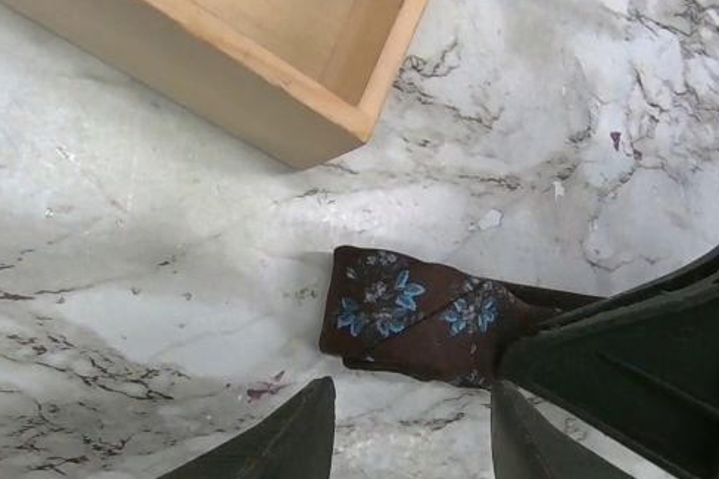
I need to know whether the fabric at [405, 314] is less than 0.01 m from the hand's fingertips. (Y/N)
N
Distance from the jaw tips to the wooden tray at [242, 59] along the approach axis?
0.050 m
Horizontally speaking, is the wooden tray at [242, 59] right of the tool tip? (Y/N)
N
